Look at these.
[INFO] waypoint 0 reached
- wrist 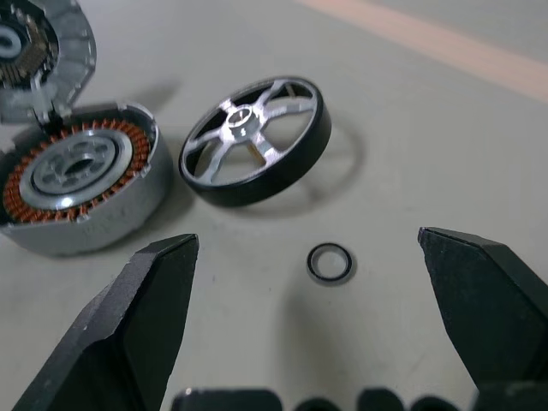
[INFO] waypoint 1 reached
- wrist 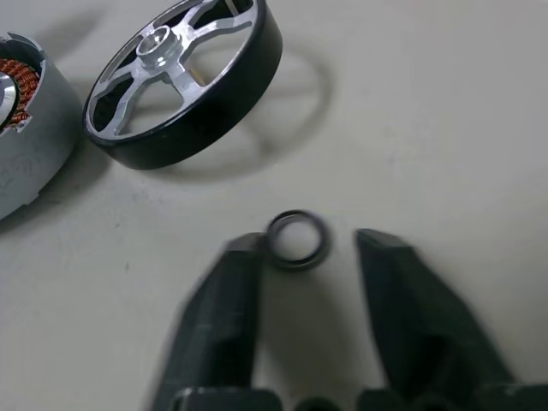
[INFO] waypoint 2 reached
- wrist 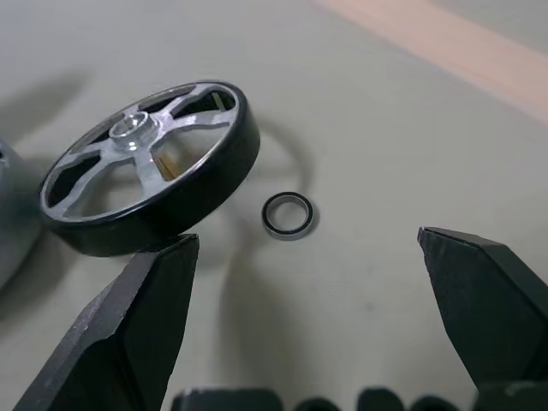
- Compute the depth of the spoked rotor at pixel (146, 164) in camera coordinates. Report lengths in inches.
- Around 4.2 inches.
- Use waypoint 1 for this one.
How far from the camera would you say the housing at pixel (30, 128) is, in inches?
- Somewhere near 4.8 inches.
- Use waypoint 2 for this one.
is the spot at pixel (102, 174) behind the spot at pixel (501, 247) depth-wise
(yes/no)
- yes
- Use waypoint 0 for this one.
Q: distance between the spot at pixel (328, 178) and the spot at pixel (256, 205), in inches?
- Close to 1.6 inches.
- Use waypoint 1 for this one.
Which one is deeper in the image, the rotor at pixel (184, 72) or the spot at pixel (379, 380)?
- The rotor at pixel (184, 72) lies farther out.
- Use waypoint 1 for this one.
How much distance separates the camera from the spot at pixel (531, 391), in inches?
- Somewhere near 2.1 inches.
